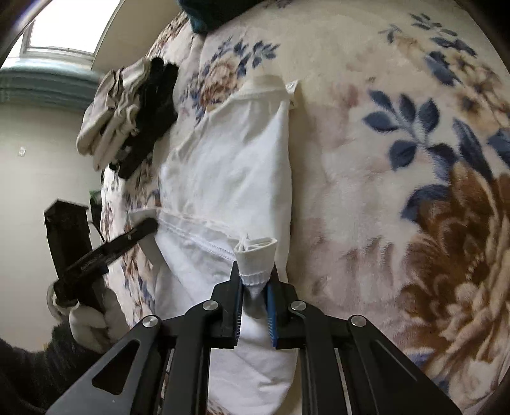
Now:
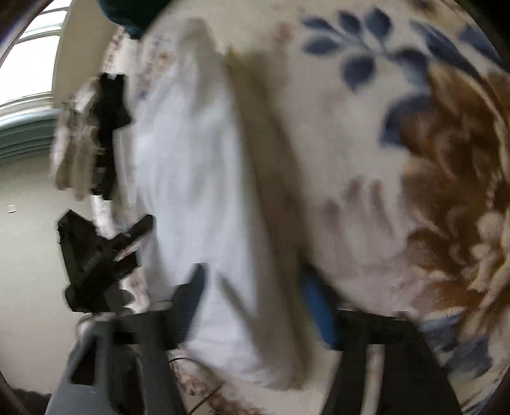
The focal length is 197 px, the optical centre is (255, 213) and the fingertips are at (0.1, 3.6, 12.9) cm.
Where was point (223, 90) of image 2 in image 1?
[280, 127]
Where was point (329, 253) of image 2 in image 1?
[342, 289]
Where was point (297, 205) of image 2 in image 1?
[325, 247]
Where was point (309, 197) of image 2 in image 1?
[336, 242]
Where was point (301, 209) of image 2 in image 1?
[327, 251]
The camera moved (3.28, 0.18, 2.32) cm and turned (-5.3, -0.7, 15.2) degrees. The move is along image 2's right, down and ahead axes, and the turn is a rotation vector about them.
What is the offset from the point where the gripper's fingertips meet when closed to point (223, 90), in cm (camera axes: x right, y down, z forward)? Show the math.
In image 1: (280, 127)
Lens distortion: too large to triangulate
Depth by eye ≈ 13.9 cm
Right of the camera ≈ -2.6 cm
Down from the camera ≈ -10.2 cm
From the fingertips = (right, down, depth) - fingertips = (-2.6, -10.2, 13.9) - (0.1, 3.6, 12.9) = (-2.7, -13.8, 1.0) cm
If I closed now, would that point be between the fingertips? no
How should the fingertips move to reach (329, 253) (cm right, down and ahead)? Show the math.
In image 1: (342, 289)
Lens distortion: too large to triangulate
Depth by eye ≈ 11.2 cm
Right of the camera ≈ 4.5 cm
Down from the camera ≈ 2.4 cm
From the fingertips = (right, down, depth) - fingertips = (4.5, 2.4, 11.2) - (0.1, 3.6, 12.9) = (4.4, -1.2, -1.7) cm
If I closed now, would that point be between the fingertips? maybe
